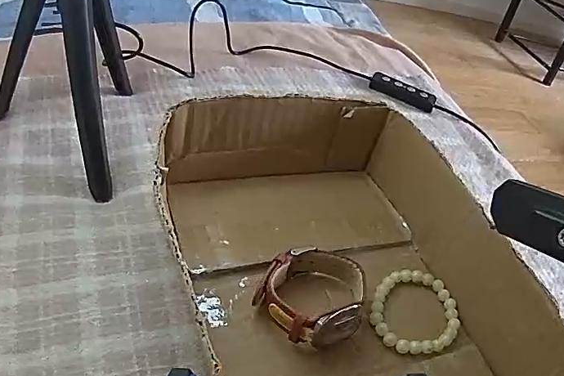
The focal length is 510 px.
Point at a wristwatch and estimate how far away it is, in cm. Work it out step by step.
Pixel: (326, 328)
Opposite edges: (259, 284), (365, 311)
Apparent span = √((365 - 259)² + (311 - 284)²) = 109 px
Real span ≈ 5.7 cm
Distance = focal length × real span / apparent span = 510 × 5.7 / 109 = 26.7 cm
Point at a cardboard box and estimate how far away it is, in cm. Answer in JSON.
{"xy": [253, 176], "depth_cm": 34.5}
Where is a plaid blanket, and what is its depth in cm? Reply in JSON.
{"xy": [13, 295], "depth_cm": 24.8}
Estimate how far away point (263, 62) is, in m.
0.476
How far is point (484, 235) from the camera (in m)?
0.282
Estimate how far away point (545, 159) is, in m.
1.185
